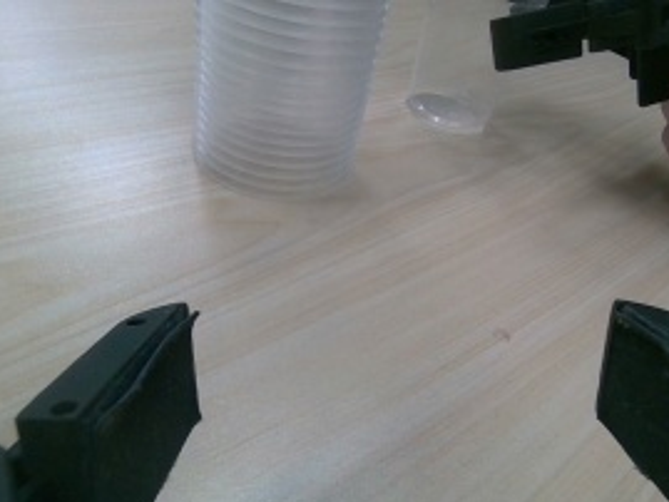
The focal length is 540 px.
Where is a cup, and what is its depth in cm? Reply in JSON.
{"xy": [289, 50], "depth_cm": 18.2}
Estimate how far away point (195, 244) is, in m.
0.195
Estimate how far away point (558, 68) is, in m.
0.423
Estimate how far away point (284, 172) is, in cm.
21.4
